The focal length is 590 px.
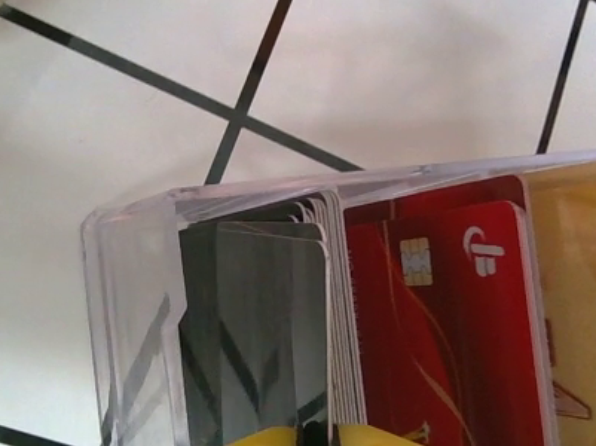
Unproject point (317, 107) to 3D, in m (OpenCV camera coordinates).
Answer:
(0.006, -0.034, 0.178)

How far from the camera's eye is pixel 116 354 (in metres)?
0.152

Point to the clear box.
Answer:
[128,324]

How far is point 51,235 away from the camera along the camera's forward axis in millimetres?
152

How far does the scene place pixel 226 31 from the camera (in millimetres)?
172

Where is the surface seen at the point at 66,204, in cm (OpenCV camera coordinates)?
(-6.0, -0.5, 15.4)

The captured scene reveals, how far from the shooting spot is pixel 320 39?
18.0cm

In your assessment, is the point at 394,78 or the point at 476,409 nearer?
the point at 476,409

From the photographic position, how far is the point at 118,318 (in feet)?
0.503

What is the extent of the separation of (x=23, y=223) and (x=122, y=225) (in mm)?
25

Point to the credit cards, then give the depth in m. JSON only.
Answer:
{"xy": [425, 309], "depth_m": 0.129}

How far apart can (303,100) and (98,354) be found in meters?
0.092

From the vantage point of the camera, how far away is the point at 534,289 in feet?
0.366

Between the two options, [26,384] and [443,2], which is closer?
[26,384]

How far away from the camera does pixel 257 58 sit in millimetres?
174

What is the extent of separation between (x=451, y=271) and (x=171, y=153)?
83 mm

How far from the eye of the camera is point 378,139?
18.3 cm

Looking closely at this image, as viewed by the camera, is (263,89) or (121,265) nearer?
(121,265)

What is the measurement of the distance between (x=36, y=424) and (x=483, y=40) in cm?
17.8
